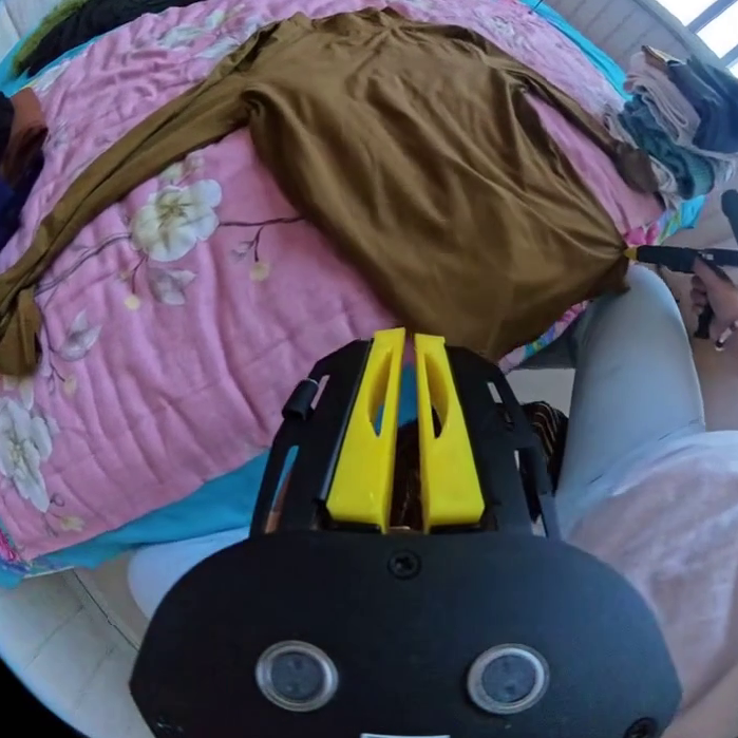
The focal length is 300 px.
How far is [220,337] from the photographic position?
0.259 meters

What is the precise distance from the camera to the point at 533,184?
312mm

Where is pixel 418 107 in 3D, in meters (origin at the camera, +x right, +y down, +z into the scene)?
(0.055, -0.351, 0.299)

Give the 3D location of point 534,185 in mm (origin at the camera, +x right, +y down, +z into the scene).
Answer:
(221, -248, 312)

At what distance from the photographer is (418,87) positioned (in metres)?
0.303

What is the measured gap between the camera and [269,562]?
53 mm

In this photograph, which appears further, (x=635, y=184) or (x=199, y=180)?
(x=635, y=184)

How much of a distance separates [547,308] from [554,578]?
14.42 inches

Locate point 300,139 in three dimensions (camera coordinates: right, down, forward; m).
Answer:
(-0.084, -0.242, 0.259)

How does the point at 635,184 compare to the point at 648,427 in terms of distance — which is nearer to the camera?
the point at 648,427

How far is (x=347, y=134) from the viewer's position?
0.906ft

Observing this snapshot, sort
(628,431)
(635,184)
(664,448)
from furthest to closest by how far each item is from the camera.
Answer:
1. (635,184)
2. (628,431)
3. (664,448)

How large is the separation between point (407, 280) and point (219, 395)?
0.679ft

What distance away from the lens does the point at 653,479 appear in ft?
0.726

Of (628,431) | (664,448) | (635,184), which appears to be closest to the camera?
(664,448)

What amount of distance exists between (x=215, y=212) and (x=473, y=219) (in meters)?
0.279

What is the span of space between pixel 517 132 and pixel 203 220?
17.21 inches

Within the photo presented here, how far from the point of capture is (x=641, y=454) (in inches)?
9.99

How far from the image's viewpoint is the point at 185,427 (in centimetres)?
25.3

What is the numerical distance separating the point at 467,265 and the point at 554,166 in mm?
264

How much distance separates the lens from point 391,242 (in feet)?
0.912

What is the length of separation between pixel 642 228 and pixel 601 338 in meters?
0.297
